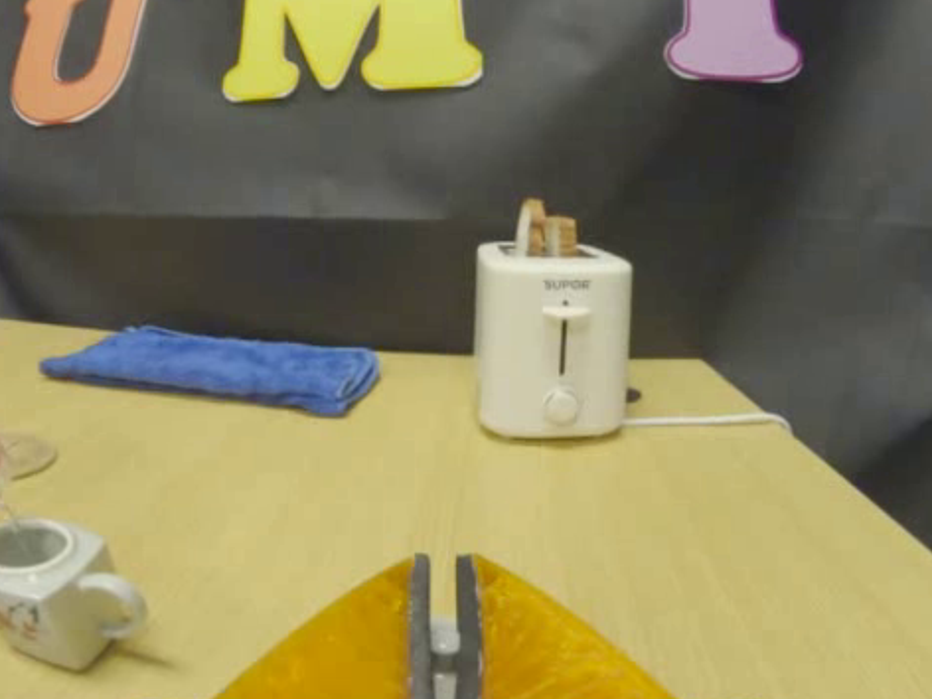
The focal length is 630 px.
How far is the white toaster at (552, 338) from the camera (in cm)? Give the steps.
True size ≈ 12.5 cm
Opposite edges: (474, 336), (626, 340)
Apparent size = √((626 − 474)² + (340 − 336)²) = 152 px
Distance from the camera = focal length × true size / apparent size = 630 × 12.5 / 152 = 51.8 cm
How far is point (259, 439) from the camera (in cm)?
49.7
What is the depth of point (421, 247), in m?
0.75
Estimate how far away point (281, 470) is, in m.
0.44
